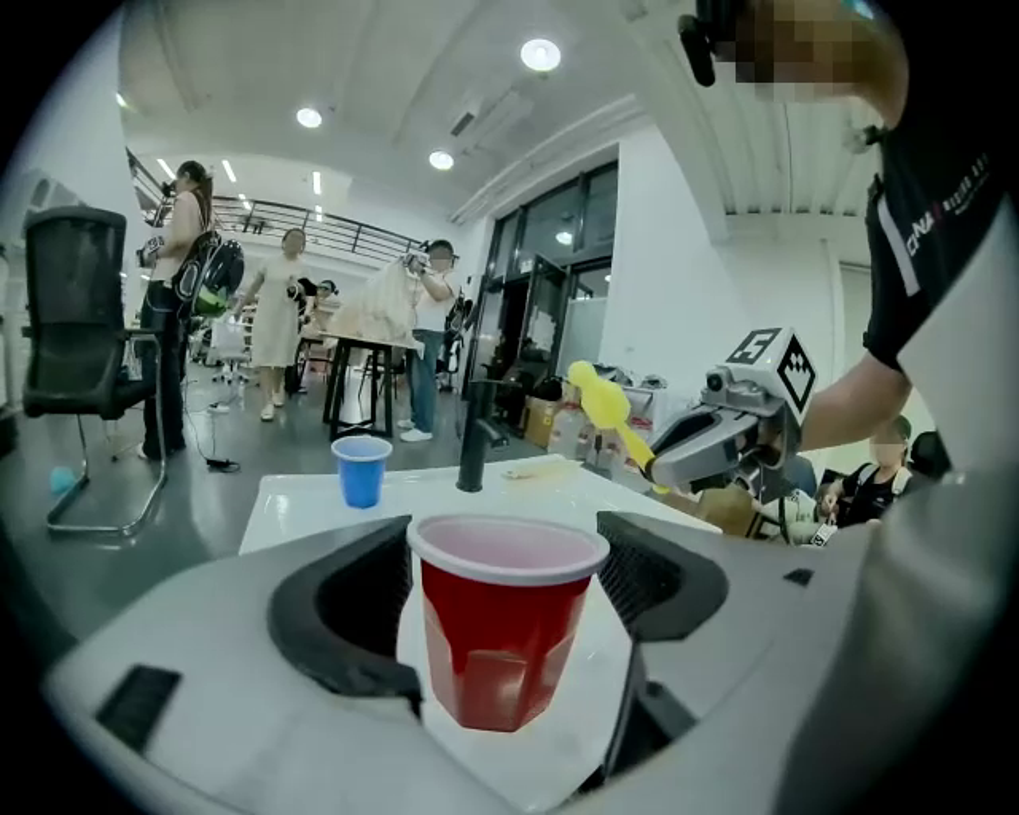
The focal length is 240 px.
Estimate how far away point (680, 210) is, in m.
1.869
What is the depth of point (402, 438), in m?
1.848
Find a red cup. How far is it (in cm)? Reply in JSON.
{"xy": [505, 620], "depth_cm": 4.7}
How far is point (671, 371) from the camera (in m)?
2.116
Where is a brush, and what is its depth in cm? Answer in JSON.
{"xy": [605, 413], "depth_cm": 16.9}
